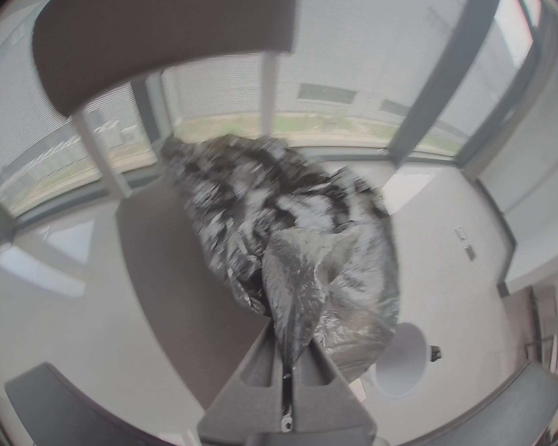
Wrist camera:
Of the surface at (432, 174) and the surface at (213, 78), the more remote from the camera is the surface at (432, 174).
Judging by eye, the surface at (186, 309) is 17.9 cm from the camera.
The actual distance between the surface at (213, 78) and the surface at (419, 154) is close to 171.8 cm.
The surface at (179, 264) has a depth from the camera of 20.6 cm.
Of the surface at (393, 196) and the surface at (419, 154), the camera is closer to the surface at (393, 196).
From the viewpoint of this photo, the surface at (393, 96) is 80.1 cm away.
